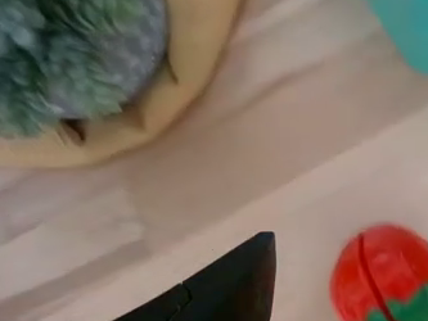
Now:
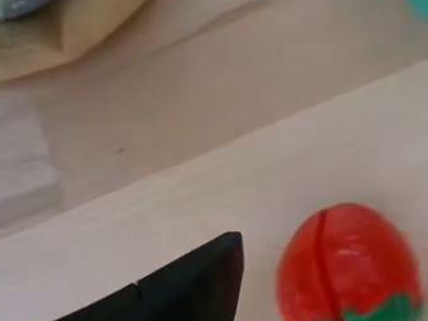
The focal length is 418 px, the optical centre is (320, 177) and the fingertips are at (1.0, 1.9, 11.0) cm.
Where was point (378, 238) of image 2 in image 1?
[407, 245]
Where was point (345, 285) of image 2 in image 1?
[385, 283]
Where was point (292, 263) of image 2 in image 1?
[342, 273]
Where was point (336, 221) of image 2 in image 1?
[373, 236]
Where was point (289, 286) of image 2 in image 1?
[342, 290]
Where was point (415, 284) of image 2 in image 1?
out of view
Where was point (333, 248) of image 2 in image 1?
[373, 256]
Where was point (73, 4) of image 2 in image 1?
[153, 96]
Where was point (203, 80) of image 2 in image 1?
[254, 141]
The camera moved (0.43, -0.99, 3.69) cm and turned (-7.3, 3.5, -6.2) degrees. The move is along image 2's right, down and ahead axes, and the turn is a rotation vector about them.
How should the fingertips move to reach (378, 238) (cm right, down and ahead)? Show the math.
In image 1: (407, 245)
Lens distortion: small
With the camera's turn undone = (407, 245) rotated by (7.3, -3.5, 6.2) degrees = (375, 198)
Shift in y = 198 - 238 = -40 px
Pixels from centre = 198 - 177 = 21 px
Depth = (focal length * move down - pixels from centre * move ahead) / shift = (418 * (-0.99) - 21 * 3.69) / (-40) = (-413.82 - 77.49) / (-40) = -491.31 / (-40) = 12.3 cm
Right of the camera = (x - centre x) * depth / focal length = (378 - 320) * 12.3 / 418 = 1.7 cm
Down from the camera = (y - centre y) * depth / focal length = (238 - 177) * 12.3 / 418 = 1.8 cm
Offset = (right, down, depth) - fingertips = (1.7, 1.8, 12.3) - (1.0, 1.9, 11.0) = (0.7, -0.1, 1.3) cm
If I closed now, would that point be between the fingertips? maybe
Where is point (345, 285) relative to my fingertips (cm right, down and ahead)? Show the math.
In image 1: (385, 283)
Lens distortion: small
With the camera's turn undone = (385, 283) rotated by (7.3, -3.5, 6.2) degrees = (349, 232)
Shift in y = 232 - 285 = -53 px
Pixels from centre = 232 - 177 = 55 px
Depth = (focal length * move down - pixels from centre * move ahead) / shift = (418 * (-0.99) - 55 * 3.69) / (-53) = (-413.82 - 202.95) / (-53) = -616.77 / (-53) = 11.6 cm
Right of the camera = (x - centre x) * depth / focal length = (345 - 320) * 11.6 / 418 = 0.7 cm
Down from the camera = (y - centre y) * depth / focal length = (285 - 177) * 11.6 / 418 = 3.0 cm
Offset = (right, down, depth) - fingertips = (0.7, 3.0, 11.6) - (1.0, 1.9, 11.0) = (-0.3, 1.1, 0.6) cm
If I closed now, would that point be between the fingertips? maybe
